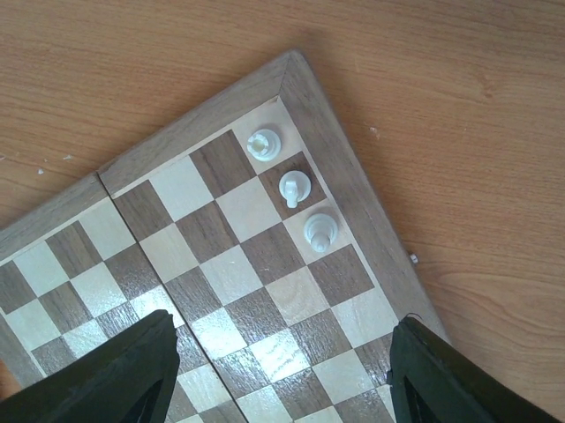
Operator: what is distance of pixel 225,163 to the camera
Answer in mm. Just the number.
Robot: 203
Operator: How far is pixel 129,360 from where the picture was taken? Answer in mm. Just the number.
Robot: 66
Operator: depth from camera for pixel 357,368
Answer in mm. Just the number.
Robot: 217
Operator: what depth is pixel 489,120 at
Answer in mm. Just the number.
Robot: 206
Operator: How far does pixel 252,351 lie from the point of view of this shot? Answer in mm. Just the number.
Robot: 223
Operator: What's the depth to pixel 27,277? Answer in mm. Just the number.
Robot: 233
Operator: Tell me how far into the scene pixel 308,120 sits, measured from the camera. Answer in mm. Just the number.
Robot: 194
Operator: Tell me how far it is between pixel 27,277 and pixel 357,368. Answer in mm. Just the number.
Robot: 228
